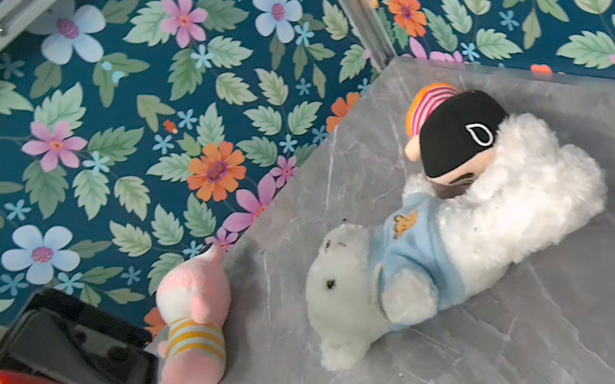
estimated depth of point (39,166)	63.4 cm.
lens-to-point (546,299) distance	35.7 cm.
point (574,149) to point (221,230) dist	61.3 cm.
